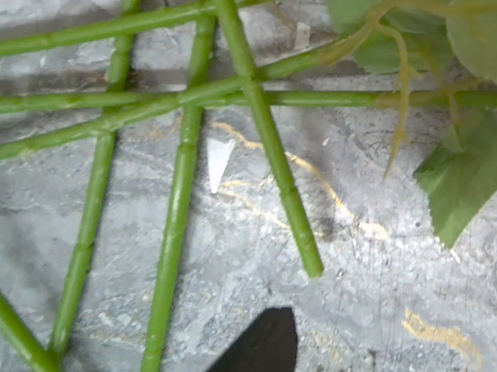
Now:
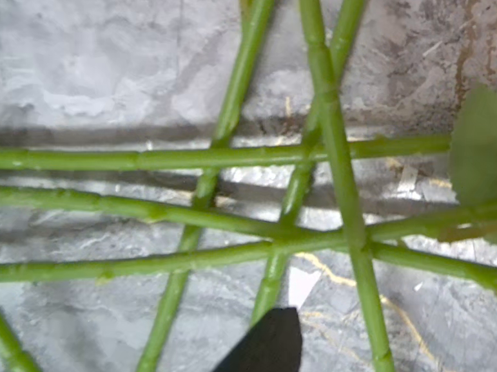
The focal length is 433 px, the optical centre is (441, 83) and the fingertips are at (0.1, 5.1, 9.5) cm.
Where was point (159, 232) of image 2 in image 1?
[82, 119]
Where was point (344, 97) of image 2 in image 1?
out of view
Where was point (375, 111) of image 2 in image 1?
out of view
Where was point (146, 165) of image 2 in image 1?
[60, 41]
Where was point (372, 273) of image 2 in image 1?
[269, 110]
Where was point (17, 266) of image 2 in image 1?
out of view
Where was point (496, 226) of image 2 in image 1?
[362, 33]
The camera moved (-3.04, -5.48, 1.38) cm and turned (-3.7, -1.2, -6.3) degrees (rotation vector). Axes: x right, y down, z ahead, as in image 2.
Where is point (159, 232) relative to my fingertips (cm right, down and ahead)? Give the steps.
Match in image 1: (82, 119)
Lens distortion: small
Without the rotation = (82, 119) rotated by (3.7, 1.2, 6.3) degrees = (97, 52)
Parallax in y = 52 - 232 = -180 px
Pixels from centre = 52 - 83 = -31 px
Depth = (focal length * move down - pixels from centre * move ahead) / parallax = (433 * (-5.48) - (-31) * 1.38) / (-180) = (-2372.84 - (-42.78)) / (-180) = -2330.06 / (-180) = 12.9 cm
Right of the camera: about -8.4 cm
Down from the camera: about 4.2 cm
Offset = (right, down, depth) - fingertips = (-8.4, 4.2, 12.9) - (0.1, 5.1, 9.5) = (-8.5, -0.9, 3.4) cm
Is that point where the fingertips would close? no
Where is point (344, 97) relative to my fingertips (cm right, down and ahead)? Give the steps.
Match in image 1: out of view, so can't triangulate
Estimated depth: about 12.3 cm
Right of the camera = (x - centre x) * depth / focal length = (344 - 441) * 12.3 / 433 = -2.8 cm
Down from the camera = (y - centre y) * depth / focal length = (97 - 83) * 12.3 / 433 = 0.4 cm
Offset = (right, down, depth) - fingertips = (-2.8, 0.4, 12.3) - (0.1, 5.1, 9.5) = (-2.9, -4.7, 2.8) cm
Is that point where the fingertips would close? no
